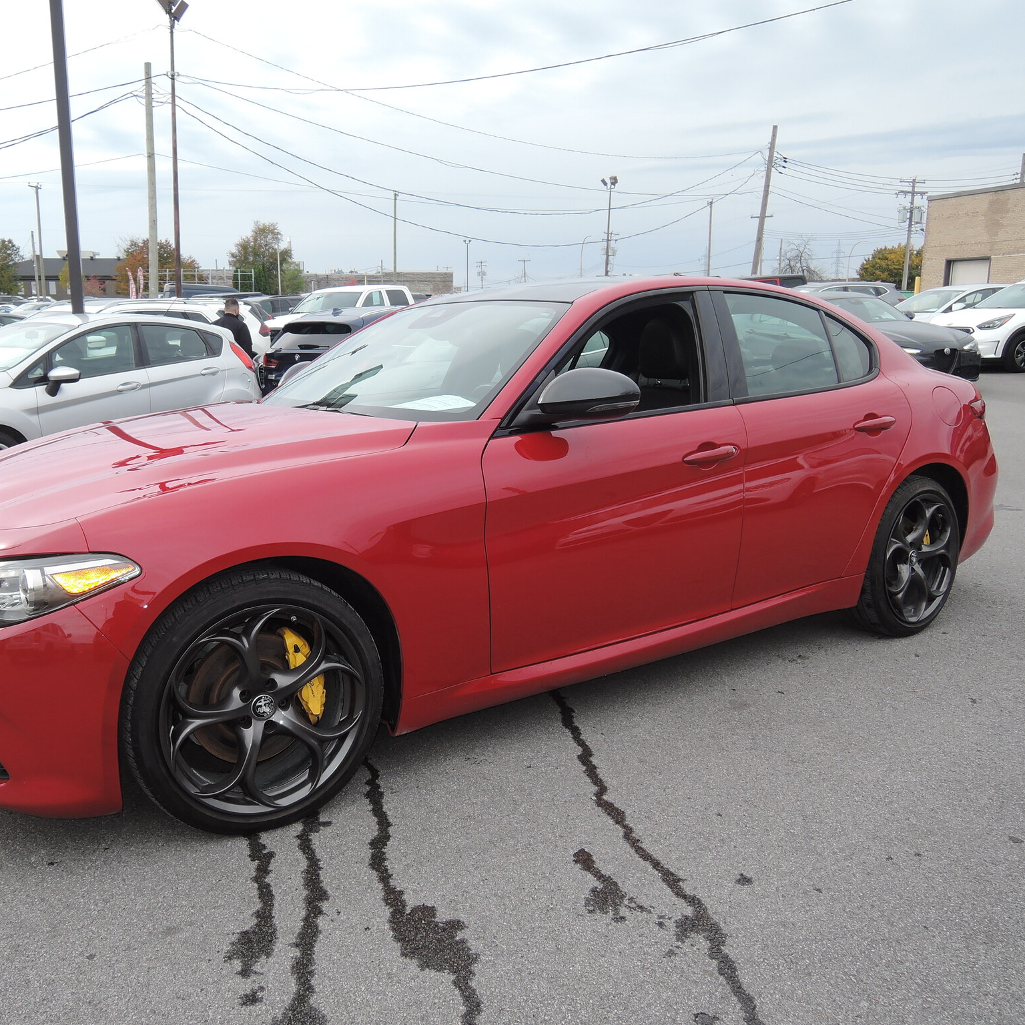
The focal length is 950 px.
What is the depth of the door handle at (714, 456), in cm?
296.7
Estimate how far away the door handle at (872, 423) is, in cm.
348.6
